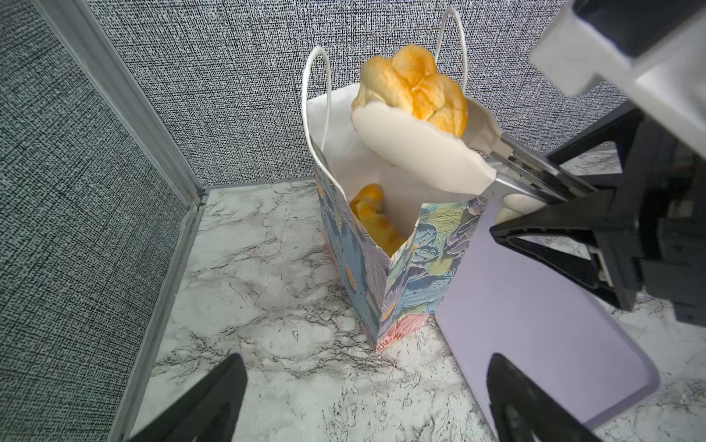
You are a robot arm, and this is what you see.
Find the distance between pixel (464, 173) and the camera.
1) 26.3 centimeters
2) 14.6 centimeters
2) 14.6 centimeters
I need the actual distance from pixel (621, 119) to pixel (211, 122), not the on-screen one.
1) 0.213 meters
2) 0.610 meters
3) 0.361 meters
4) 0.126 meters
2) 0.610 meters
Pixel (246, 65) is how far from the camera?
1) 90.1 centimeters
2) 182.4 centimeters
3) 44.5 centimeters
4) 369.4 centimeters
3) 44.5 centimeters
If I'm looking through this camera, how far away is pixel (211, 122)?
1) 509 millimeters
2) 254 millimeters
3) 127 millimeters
1) 509 millimeters
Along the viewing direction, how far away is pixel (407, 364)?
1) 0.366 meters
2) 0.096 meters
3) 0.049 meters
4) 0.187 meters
1) 0.366 meters
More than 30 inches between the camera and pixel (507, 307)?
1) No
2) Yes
1) No
